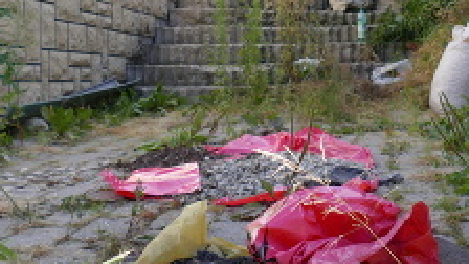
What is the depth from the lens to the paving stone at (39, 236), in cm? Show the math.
Edges: (4, 240), (66, 235)
Real size across the view ≈ 24.5 cm
Size in the image = √((66 - 4)² + (240 - 235)²) = 62 px
Focal length ≈ 740 px
Distance = focal length × real size / size in the image = 740 × 24.5 / 62 = 292.4 cm
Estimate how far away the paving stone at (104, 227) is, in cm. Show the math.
Edges: (71, 233), (130, 227)
Real size across the view ≈ 24.0 cm
Size in the image = √((130 - 71)² + (233 - 227)²) = 59 px
Distance = focal length × real size / size in the image = 740 × 24.0 / 59 = 301.0 cm
